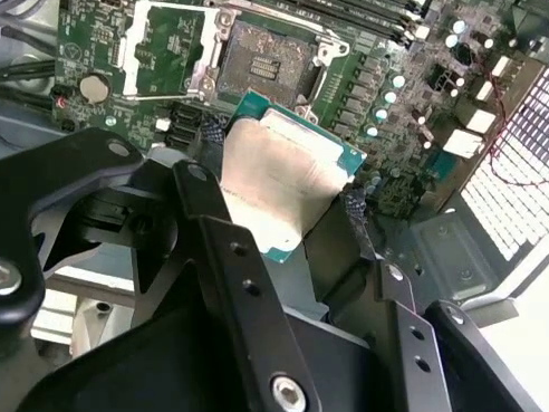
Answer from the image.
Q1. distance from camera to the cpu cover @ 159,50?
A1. 30 centimeters

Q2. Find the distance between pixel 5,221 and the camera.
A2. 7 centimeters

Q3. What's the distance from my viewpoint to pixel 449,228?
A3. 32 centimeters

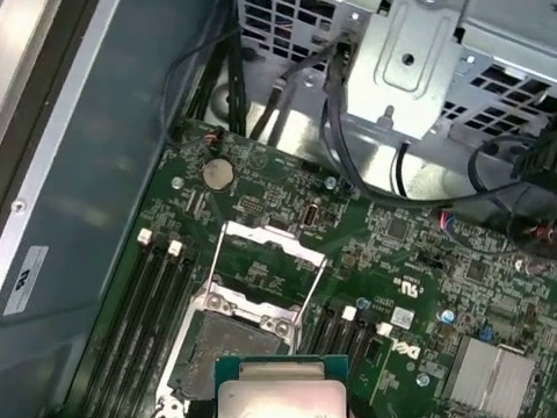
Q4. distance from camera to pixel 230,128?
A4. 32 centimeters

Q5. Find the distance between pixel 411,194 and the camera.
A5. 32 centimeters

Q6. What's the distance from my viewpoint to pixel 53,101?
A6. 15 centimeters

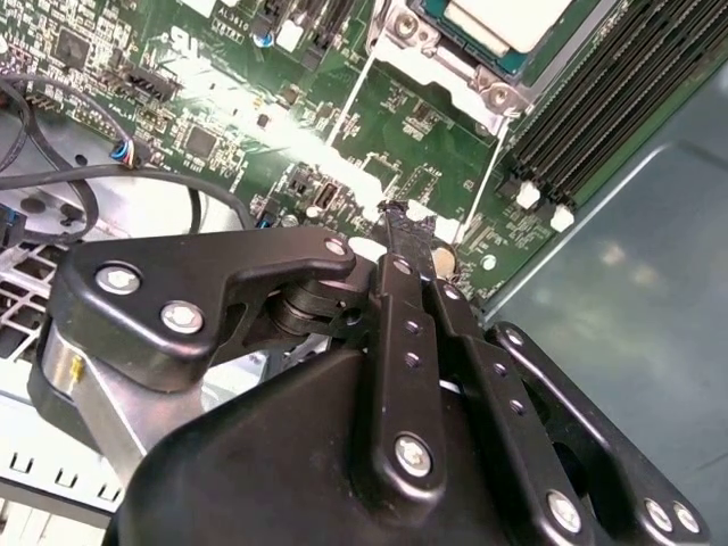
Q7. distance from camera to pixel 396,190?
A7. 21 centimeters

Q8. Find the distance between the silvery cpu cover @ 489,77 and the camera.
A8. 18 centimeters

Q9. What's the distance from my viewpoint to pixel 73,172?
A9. 19 centimeters

